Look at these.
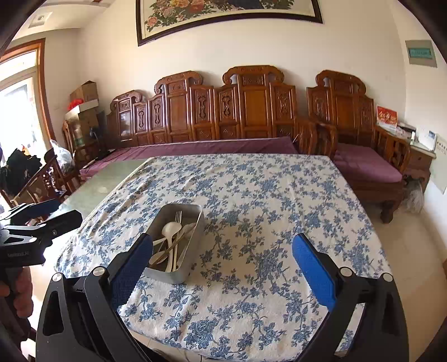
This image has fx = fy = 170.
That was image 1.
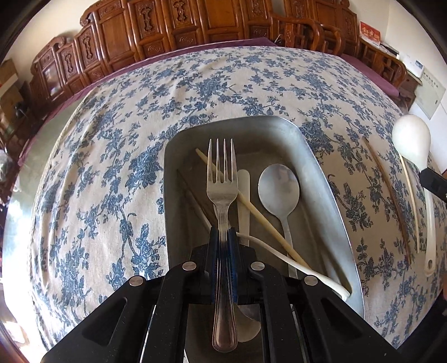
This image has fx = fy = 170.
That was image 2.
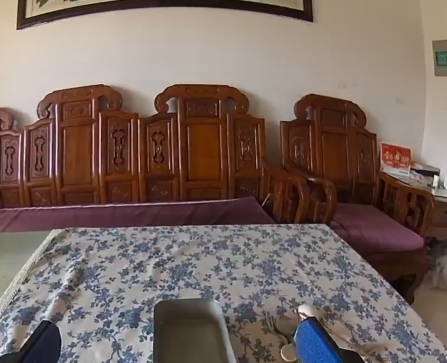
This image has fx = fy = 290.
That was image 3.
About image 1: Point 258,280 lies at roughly 304 millimeters from the camera.
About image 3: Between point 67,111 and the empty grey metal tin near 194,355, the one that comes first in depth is the empty grey metal tin near 194,355.
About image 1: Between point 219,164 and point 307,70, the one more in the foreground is point 219,164.
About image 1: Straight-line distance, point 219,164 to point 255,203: 311 millimeters.
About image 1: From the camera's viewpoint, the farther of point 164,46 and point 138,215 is point 164,46.
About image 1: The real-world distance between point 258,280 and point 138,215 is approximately 416 millimeters.
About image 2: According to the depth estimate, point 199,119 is 233 millimeters from the camera.
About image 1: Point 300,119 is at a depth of 1025 millimeters.
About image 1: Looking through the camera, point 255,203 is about 515 millimeters away.
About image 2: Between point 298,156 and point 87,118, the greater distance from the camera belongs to point 87,118.
